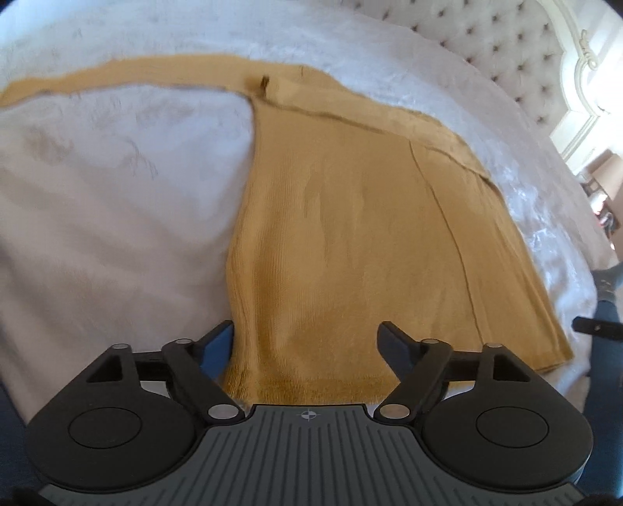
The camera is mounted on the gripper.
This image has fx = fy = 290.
| depth of pixel (382, 25) | 95.3 centimeters. |
| depth of pixel (461, 111) | 68.0 centimeters. |
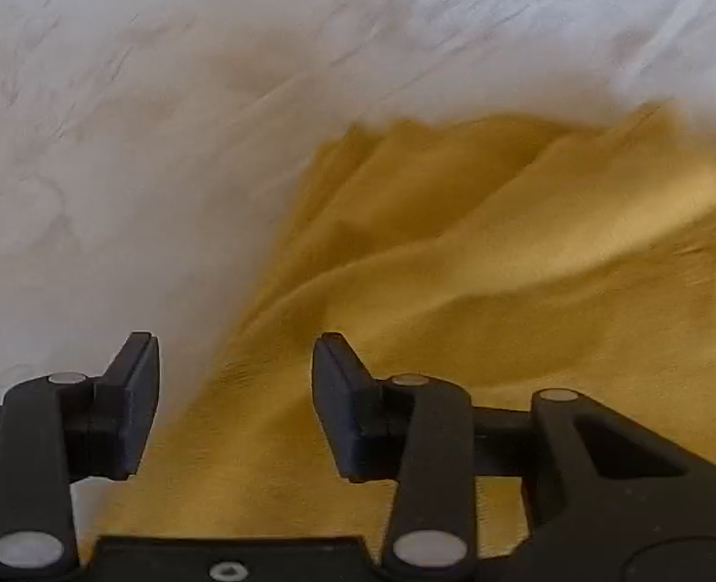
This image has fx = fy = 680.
| depth of pixel (390, 363) | 18.8 centimeters. |
| depth of pixel (413, 500) | 7.2 centimeters. |
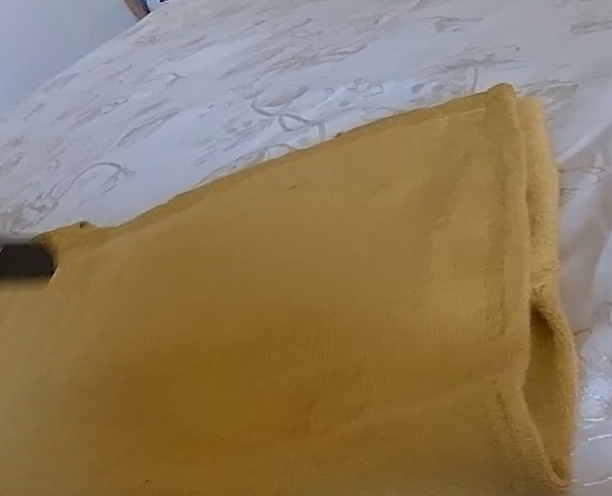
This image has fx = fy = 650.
| depth of pixel (353, 10) | 61.0 centimeters. |
| depth of pixel (359, 289) | 22.1 centimeters. |
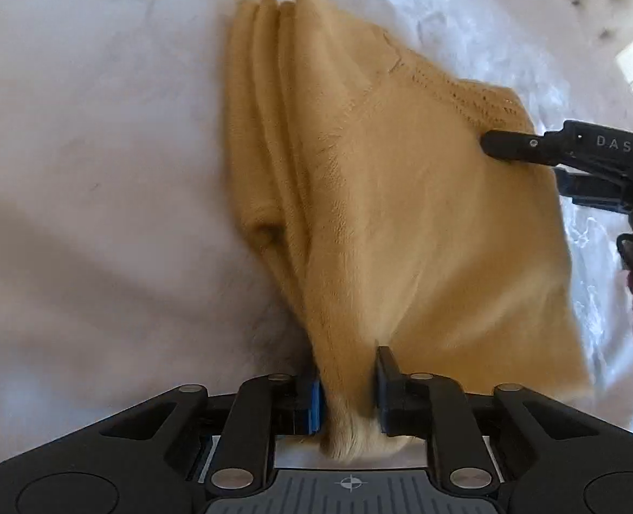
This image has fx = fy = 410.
| depth of pixel (355, 215) | 14.1 centimeters. |
| depth of pixel (146, 102) | 14.0 centimeters. |
